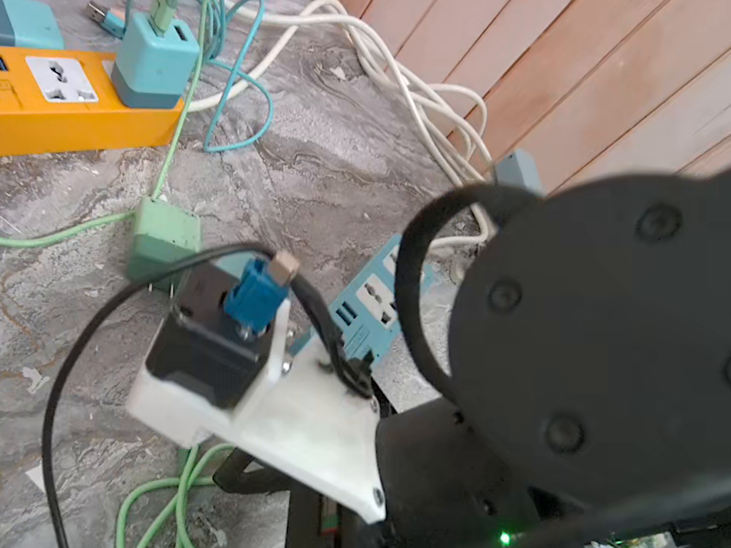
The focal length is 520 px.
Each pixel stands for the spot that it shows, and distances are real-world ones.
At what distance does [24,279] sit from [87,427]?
0.084 metres

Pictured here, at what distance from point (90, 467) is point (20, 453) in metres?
0.032

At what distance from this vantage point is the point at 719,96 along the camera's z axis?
0.596m

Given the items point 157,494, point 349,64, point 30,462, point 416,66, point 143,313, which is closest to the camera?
point 30,462

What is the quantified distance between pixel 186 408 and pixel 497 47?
0.625 meters

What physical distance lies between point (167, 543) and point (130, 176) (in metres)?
0.224

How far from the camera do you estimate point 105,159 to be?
0.330m

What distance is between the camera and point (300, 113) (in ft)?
1.641

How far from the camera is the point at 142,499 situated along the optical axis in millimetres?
231

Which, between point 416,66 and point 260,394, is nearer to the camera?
point 260,394

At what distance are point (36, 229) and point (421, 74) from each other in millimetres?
545

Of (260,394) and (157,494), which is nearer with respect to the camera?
(260,394)

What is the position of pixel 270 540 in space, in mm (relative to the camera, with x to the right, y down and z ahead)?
(-52, 137, 262)

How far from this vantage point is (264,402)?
5.94 inches

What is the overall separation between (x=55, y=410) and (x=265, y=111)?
31.4 centimetres

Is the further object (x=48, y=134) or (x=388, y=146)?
(x=388, y=146)

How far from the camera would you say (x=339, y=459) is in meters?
0.159

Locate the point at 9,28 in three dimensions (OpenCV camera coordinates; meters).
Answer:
(-0.220, -0.141, 0.305)

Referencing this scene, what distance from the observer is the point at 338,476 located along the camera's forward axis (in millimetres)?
155

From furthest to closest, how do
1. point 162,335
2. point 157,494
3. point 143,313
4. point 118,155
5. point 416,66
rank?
point 416,66
point 118,155
point 143,313
point 157,494
point 162,335

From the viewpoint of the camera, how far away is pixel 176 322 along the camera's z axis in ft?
0.434

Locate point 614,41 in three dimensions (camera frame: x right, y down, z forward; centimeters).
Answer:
(24.3, -21.5, 61.8)

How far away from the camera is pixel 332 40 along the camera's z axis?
0.617m
